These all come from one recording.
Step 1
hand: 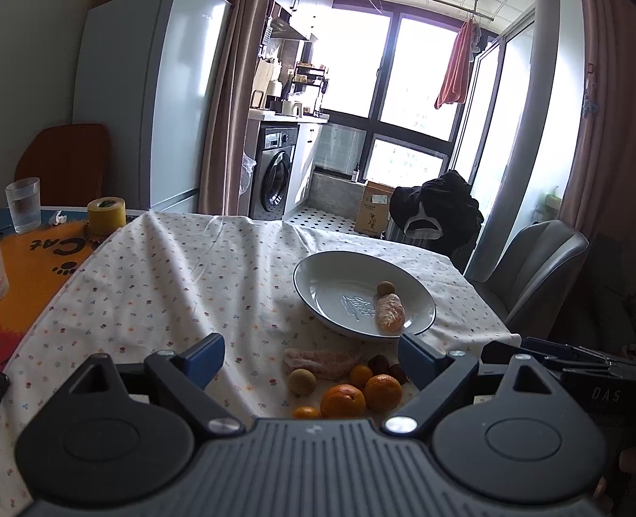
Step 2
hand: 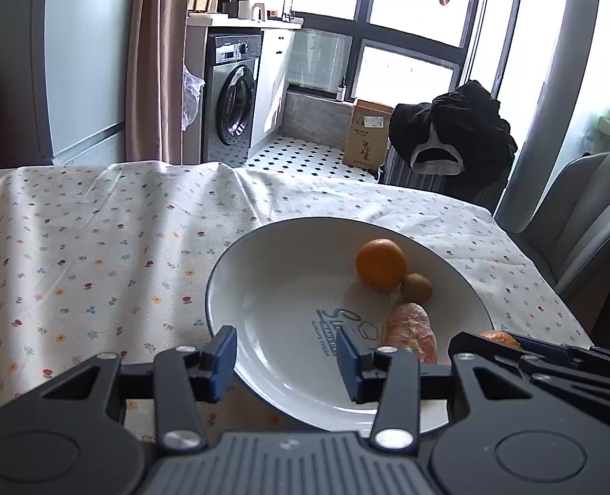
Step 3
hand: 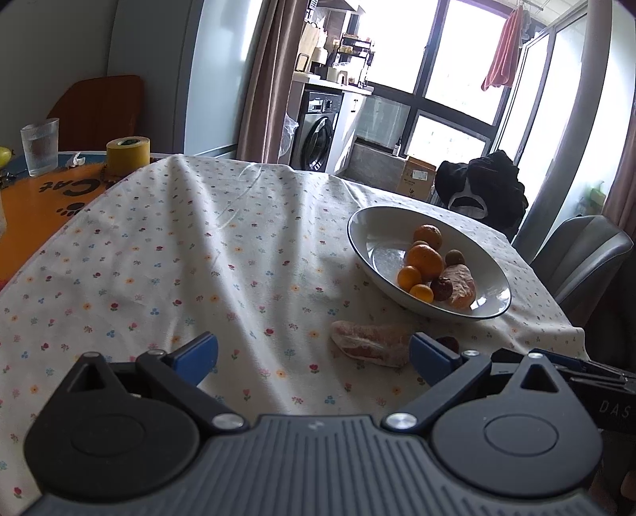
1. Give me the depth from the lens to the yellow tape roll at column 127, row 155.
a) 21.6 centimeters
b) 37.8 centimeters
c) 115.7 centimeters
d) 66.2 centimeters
b
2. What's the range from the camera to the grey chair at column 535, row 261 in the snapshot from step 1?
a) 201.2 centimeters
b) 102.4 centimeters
b
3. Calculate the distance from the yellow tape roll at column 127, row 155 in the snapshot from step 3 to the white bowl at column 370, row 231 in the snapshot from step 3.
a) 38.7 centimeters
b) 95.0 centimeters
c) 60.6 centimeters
a
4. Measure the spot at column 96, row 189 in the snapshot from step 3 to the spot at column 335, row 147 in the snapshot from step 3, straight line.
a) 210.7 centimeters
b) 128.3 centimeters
a
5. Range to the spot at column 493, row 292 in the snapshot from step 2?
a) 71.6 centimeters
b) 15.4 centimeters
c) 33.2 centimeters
c
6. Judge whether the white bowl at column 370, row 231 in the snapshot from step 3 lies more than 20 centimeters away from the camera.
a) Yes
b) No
a
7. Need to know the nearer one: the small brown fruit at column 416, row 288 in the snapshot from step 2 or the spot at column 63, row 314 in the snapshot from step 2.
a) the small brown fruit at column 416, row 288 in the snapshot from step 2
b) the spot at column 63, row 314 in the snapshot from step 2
b
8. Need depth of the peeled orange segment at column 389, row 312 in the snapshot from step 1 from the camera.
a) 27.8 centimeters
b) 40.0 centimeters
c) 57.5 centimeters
b
